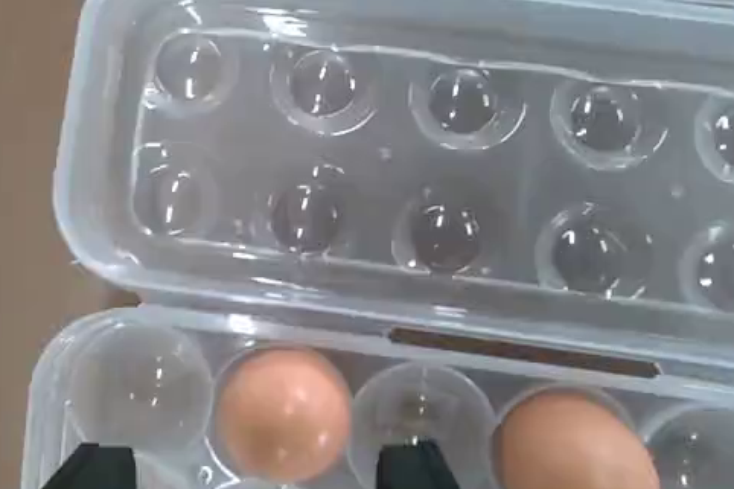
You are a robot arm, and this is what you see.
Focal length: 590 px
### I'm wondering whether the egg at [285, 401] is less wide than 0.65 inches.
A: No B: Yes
A

